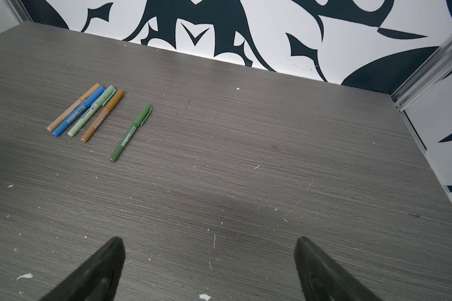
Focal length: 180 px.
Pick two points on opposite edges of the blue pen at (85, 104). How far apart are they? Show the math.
Real size ≈ 13.4 cm
Opposite edges: (53, 135), (103, 87)
Size in pixels = √((103 − 53)² + (135 − 87)²) = 69 px
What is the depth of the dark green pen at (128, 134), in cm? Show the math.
Real size ≈ 13.3 cm
Opposite edges: (110, 161), (150, 105)
Size in pixels = √((150 − 110)² + (161 − 105)²) = 69 px
Distance = focal length × real size / size in pixels = 180 × 13.3 / 69 = 34.7 cm
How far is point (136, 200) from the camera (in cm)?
27.1
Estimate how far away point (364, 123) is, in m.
0.41
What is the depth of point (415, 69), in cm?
45.6
